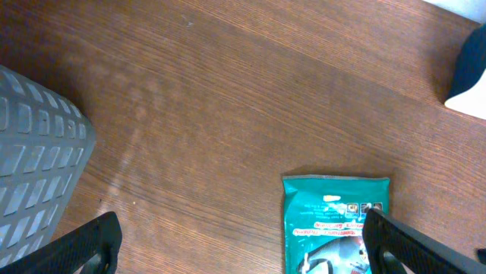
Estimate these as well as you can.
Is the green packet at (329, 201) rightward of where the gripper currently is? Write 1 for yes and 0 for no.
1
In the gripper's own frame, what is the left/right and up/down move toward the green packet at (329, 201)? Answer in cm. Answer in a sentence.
To center the green packet at (329, 201) on the tool axis, the gripper moves 11.3 cm right and 14.4 cm down.
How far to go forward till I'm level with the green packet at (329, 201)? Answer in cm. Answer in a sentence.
The forward distance from the fingertips along the gripper's pointing direction to the green packet at (329, 201) is 18.2 cm.
